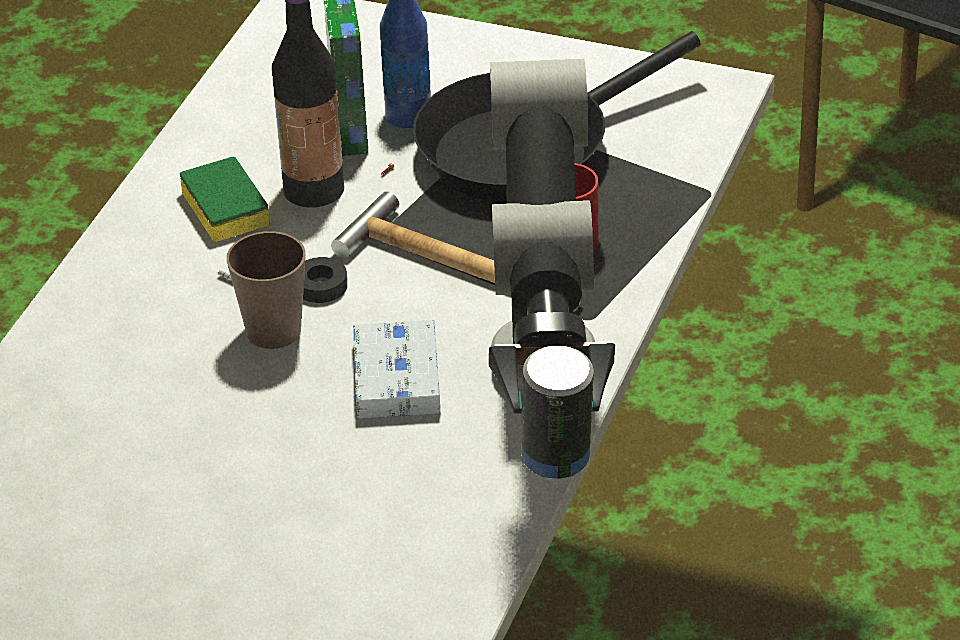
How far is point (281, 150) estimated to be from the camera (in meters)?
3.43

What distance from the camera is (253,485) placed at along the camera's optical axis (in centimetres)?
308.1

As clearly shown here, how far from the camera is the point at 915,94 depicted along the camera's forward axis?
502.0cm

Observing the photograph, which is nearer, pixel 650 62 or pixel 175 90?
pixel 650 62

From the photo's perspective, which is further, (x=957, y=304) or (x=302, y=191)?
(x=957, y=304)

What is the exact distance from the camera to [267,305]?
3203 mm

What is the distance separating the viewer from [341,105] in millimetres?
3488

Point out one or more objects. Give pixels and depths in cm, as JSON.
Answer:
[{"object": "box", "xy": [396, 369], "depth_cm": 317.9}, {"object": "cup", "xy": [269, 286], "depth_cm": 318.1}]

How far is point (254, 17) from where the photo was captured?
378.5 centimetres

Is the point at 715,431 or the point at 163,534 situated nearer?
the point at 163,534

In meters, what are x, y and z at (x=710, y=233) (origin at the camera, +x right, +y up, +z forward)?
(0.388, 0.146, 4.733)

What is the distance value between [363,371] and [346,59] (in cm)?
46.4

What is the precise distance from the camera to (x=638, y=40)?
5.18 meters

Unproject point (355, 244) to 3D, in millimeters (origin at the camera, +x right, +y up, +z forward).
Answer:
(-150, 91, 3375)

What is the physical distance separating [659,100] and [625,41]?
1585mm

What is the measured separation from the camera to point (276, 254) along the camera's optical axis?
3.26 meters

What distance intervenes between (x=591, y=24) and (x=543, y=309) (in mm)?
2548

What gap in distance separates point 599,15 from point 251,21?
5.146 feet
